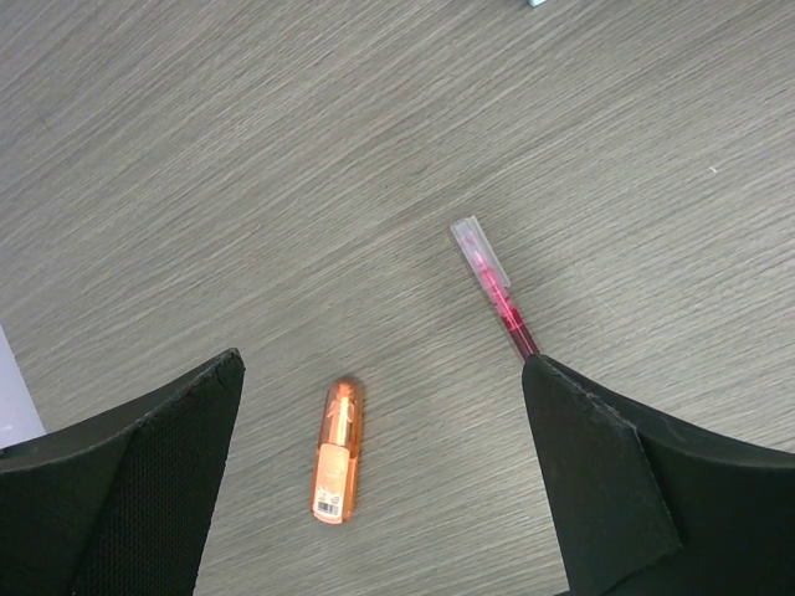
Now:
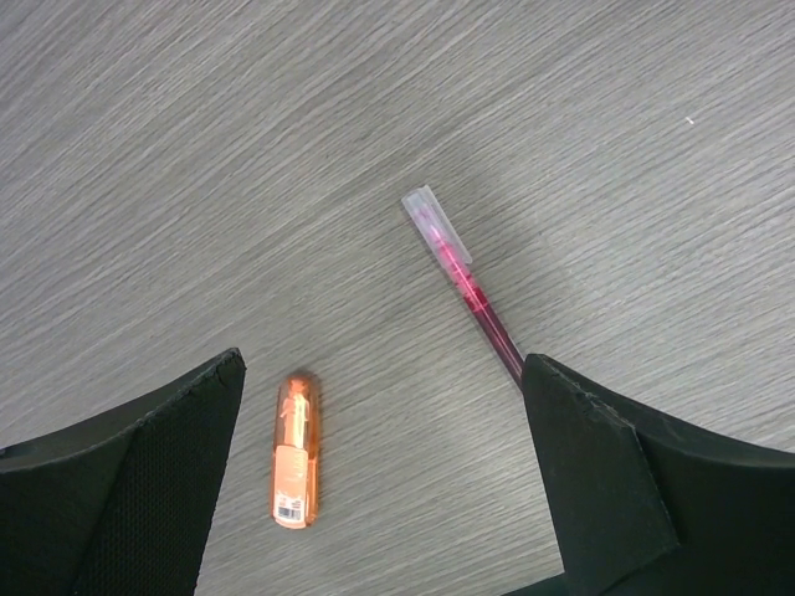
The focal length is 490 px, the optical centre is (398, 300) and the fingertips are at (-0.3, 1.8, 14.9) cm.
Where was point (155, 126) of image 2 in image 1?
[238, 153]
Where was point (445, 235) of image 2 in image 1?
[488, 260]
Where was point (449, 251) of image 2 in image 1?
[490, 274]
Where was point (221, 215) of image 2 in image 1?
[288, 233]
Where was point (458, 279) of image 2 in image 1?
[497, 301]
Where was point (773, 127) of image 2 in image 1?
[791, 178]
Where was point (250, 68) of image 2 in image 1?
[324, 109]
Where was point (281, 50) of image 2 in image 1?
[352, 94]
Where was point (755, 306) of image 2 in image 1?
[773, 339]
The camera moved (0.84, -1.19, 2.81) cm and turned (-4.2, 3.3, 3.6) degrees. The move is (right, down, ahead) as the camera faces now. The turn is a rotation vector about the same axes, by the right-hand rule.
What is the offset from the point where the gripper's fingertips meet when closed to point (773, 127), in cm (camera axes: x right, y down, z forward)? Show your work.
In image 1: (791, 178)
Lens distortion: small
Corrected for the turn = (791, 178) rotated by (4.2, -3.3, -3.6) degrees = (746, 122)
Disparity in x = 746 − 773 = -27 px
Pixels from centre = 746 − 398 = 348 px
Depth = (focal length × move right − pixels from centre × move ahead) / disparity = (490 × 0.84 − 348 × 2.81) / (-27) = (411.6 − 977.88) / (-27) = -566.28 / (-27) = 21.0 cm
Right of the camera ≈ 16.3 cm
Down from the camera ≈ -7.6 cm
From the fingertips = (right, down, depth) − fingertips = (16.3, -7.6, 21.0) − (-0.3, 1.8, 14.9) = (16.6, -9.4, 6.1) cm
If I closed now, would that point be between the fingertips? no
